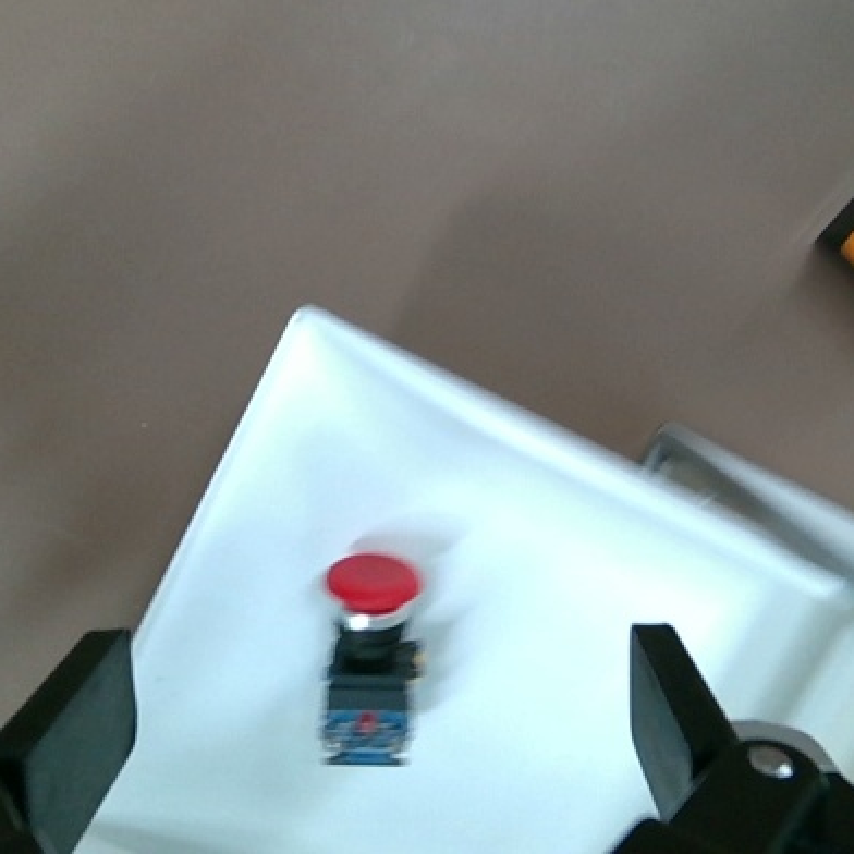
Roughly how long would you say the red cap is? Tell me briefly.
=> Maybe 3.7 cm.
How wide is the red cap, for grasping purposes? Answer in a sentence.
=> That'd be about 2.5 cm.
